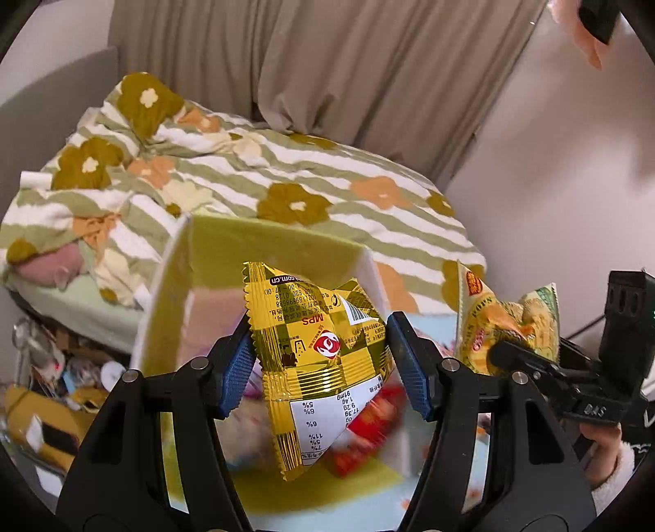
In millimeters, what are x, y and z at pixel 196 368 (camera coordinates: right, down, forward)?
(-42, 38, 67)

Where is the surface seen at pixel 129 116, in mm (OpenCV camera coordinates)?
(-763, -527, 643)

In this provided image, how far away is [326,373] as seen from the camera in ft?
0.285

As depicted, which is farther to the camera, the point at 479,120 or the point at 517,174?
the point at 479,120

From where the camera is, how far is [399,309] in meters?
0.691

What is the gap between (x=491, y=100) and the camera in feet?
3.373

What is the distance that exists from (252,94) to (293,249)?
1.125m

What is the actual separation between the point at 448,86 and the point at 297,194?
104.6 cm

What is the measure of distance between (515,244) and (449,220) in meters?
0.358

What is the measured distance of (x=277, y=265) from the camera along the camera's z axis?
0.358 metres

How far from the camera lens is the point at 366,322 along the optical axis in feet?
0.338

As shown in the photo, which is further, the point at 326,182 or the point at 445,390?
the point at 326,182

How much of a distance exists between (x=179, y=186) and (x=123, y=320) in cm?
44.2

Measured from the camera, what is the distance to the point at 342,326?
0.317ft

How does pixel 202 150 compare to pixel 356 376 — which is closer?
pixel 356 376

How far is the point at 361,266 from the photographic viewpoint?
353 millimetres

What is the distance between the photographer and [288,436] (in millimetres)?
76
